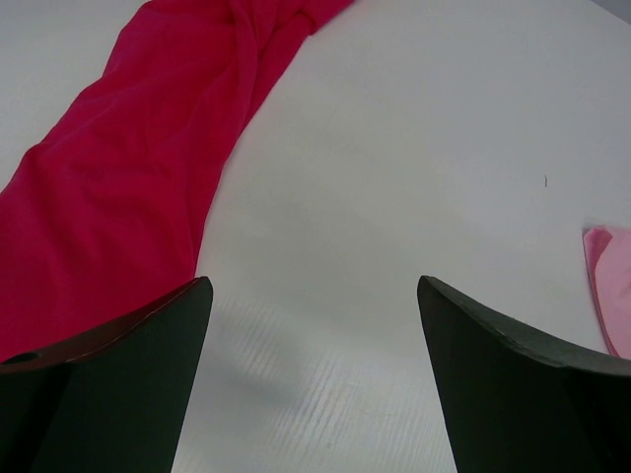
What distance is the point at x=364, y=32 from the camera at?
Around 0.372 m.
How far is the point at x=453, y=329 from me, looking through this camera?
Around 0.114 m.
Which one is less deep in the scene, the point at x=8, y=238 or the point at x=575, y=269?
The point at x=8, y=238.
Along the viewing direction, how far away is the point at x=327, y=227?
Around 0.303 m.
